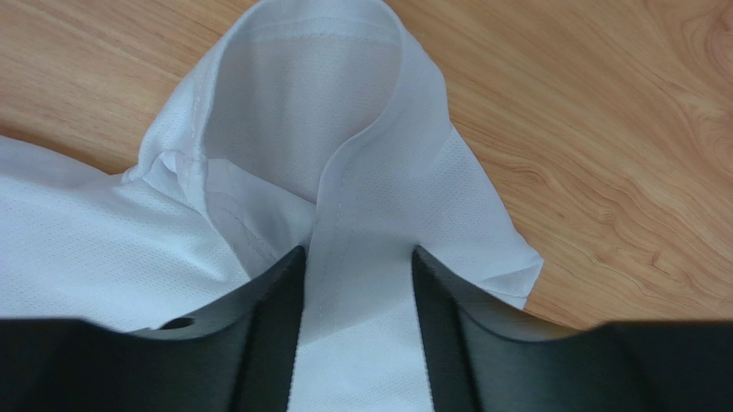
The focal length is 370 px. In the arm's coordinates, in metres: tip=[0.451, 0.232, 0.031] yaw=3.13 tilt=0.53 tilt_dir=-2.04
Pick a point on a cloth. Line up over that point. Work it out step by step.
Cloth: pixel (304, 149)
Going straight down, the gripper lands at: (357, 241)
Gap right in the image: about -0.018 m
Gap up in the image: about 0.040 m
Image right, in the arm's axes = (cos(yaw), sin(yaw)) = (cos(3.13), sin(3.13)) = (-1.000, 0.012)
Image up, in the arm's axes = (-sin(yaw), cos(yaw)) = (-0.012, -1.000)
Move = gap right * image right + gap up * image up = -0.018 * (-1.000, 0.012) + 0.040 * (-0.012, -1.000) = (0.018, -0.040) m
Target = tip + move = (0.451, 0.232) + (0.018, -0.040) = (0.469, 0.192) m
Length of the move = sqrt(0.018^2 + (-0.040)^2) = 0.044 m
Already lined up (within 0.02 m)? 0.044 >= 0.02, so no
